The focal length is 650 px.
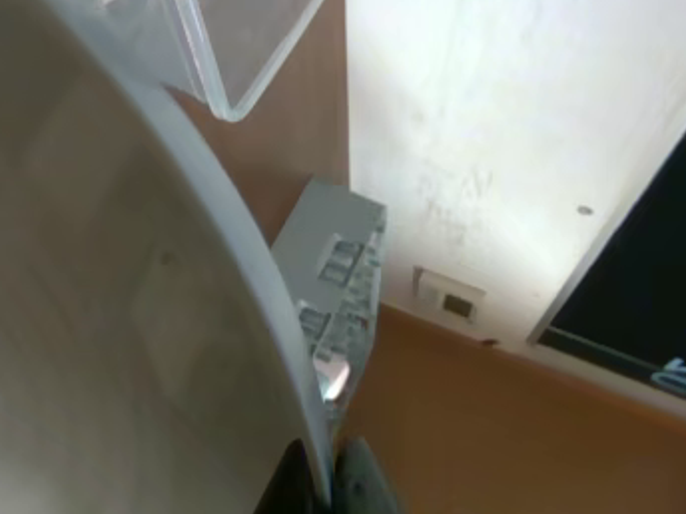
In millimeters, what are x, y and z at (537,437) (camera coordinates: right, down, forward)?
(387, 359, 1300)

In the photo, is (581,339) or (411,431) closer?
(581,339)

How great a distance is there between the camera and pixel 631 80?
0.640 meters

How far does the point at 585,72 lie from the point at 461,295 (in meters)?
0.678

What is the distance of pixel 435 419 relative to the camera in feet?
4.362

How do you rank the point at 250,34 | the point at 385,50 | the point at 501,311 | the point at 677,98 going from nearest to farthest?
the point at 250,34 → the point at 677,98 → the point at 385,50 → the point at 501,311

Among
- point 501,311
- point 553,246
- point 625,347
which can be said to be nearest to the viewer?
point 553,246

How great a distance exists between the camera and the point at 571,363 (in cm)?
128.7

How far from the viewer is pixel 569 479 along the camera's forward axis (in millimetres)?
1261

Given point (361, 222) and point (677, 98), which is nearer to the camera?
point (677, 98)

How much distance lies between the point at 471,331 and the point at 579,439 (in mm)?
301

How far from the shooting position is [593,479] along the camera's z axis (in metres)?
1.258

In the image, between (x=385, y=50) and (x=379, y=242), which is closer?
(x=385, y=50)

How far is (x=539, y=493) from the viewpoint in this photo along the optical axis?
125.5cm

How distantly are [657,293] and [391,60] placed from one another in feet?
1.704

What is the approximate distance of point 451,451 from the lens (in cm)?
130.1

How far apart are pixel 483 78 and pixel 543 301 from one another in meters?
0.536

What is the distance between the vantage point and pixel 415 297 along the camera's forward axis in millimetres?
1414

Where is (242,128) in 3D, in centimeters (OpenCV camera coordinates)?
(-8.7, -11.1, 55.8)

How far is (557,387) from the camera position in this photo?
1340 mm

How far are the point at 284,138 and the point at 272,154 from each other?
0.084ft

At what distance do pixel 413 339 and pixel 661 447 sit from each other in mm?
525

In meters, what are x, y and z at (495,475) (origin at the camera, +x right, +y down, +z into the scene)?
(0.298, 0.426, 1.276)
